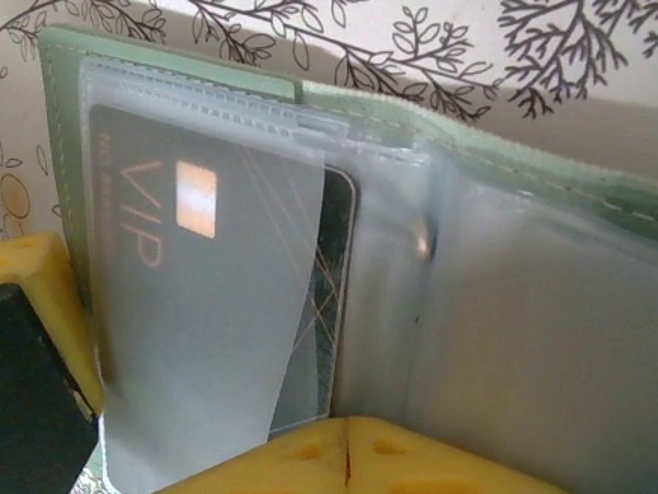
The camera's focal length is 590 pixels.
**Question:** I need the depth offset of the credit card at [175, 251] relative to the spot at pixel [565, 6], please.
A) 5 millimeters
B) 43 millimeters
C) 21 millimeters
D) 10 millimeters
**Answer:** B

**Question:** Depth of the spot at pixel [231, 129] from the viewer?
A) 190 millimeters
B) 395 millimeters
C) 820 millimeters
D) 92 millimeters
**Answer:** D

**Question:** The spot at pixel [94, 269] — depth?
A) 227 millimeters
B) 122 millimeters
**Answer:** B

